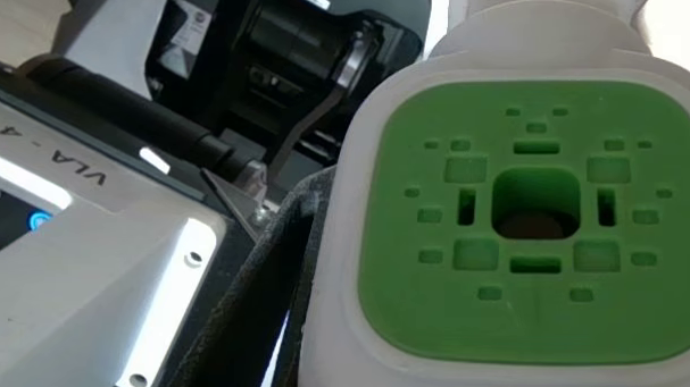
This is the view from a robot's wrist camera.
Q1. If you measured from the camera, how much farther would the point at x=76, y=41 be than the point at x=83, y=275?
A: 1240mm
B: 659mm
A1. B: 659mm

